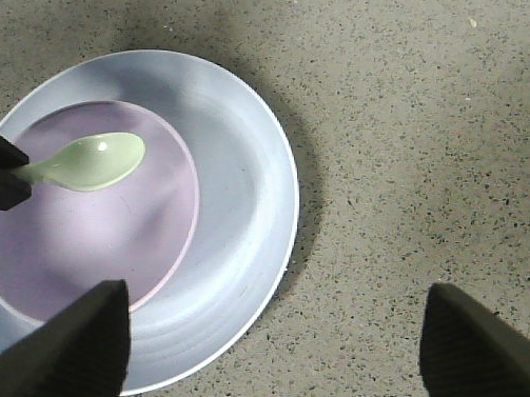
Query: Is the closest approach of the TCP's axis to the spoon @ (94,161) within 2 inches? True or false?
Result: false
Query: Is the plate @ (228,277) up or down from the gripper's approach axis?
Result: Go down.
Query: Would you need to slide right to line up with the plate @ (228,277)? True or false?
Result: false
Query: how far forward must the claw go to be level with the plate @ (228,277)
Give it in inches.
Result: 7.2 inches in the pointing direction.
